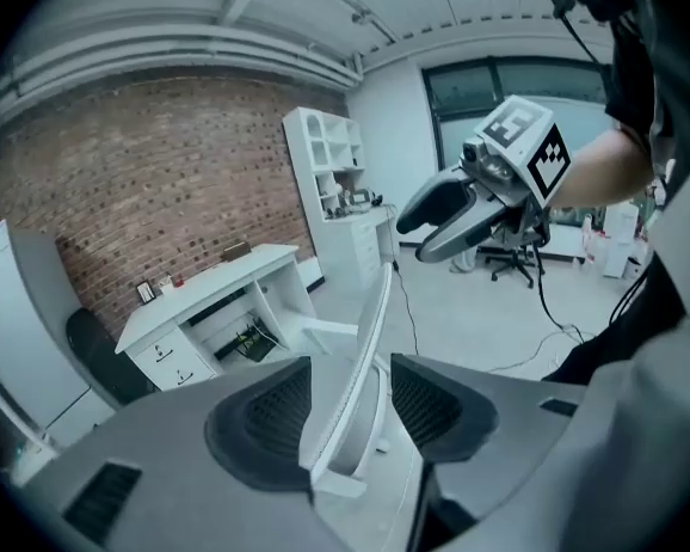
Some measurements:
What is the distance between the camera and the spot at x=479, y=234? 5.8 inches
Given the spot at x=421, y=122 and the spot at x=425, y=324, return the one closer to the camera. the spot at x=425, y=324
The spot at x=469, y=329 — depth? 42.7 inches
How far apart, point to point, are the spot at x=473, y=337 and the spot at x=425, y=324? 13.7 inches
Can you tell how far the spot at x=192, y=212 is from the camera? 42.4 inches
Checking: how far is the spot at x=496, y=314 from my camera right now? 43.5 inches
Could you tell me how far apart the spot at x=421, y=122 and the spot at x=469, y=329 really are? 91.4 inches
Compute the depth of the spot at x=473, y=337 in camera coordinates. 40.1 inches
